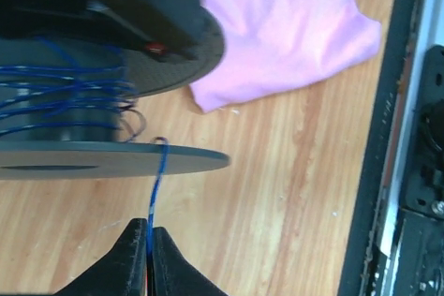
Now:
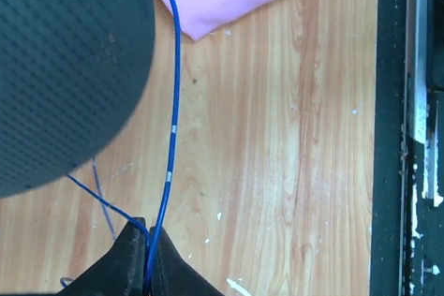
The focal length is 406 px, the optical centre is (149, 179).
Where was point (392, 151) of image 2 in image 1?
[359, 254]
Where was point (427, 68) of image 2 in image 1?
[402, 188]
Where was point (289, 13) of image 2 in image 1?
[294, 107]
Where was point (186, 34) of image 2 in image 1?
[199, 105]
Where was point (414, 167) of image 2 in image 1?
[376, 275]
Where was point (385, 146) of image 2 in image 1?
[354, 250]
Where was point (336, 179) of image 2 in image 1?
[308, 273]
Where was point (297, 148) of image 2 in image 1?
[279, 237]
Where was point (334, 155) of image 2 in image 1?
[310, 250]
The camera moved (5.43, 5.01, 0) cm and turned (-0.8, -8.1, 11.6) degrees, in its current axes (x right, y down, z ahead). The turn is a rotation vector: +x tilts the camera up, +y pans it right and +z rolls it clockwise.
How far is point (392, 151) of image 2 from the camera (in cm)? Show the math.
Same point in image 1: (359, 254)
Lens distortion: small
Without the rotation = (359, 254) rotated by (0.8, 8.1, -11.6) degrees = (449, 201)
Parallax in x = 449 - 392 = 57 px
Pixels from centre = 449 - 149 = 300 px
Depth = (focal length * move right - pixels from centre * move ahead) / parallax = (406 * 5.43 - 300 * 0) / 57 = (2204.58 - 0) / 57 = 2204.58 / 57 = 38.7 cm
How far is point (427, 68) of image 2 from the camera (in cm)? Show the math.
Same point in image 1: (402, 188)
Lens distortion: small
Without the rotation = (402, 188) rotated by (0.8, 8.1, -11.6) degrees = (485, 120)
Parallax in x = 485 - 427 = 58 px
Pixels from centre = 485 - 149 = 336 px
Depth = (focal length * move right - pixels from centre * move ahead) / parallax = (406 * 5.43 - 336 * 0) / 58 = (2204.58 - 0) / 58 = 2204.58 / 58 = 38.0 cm
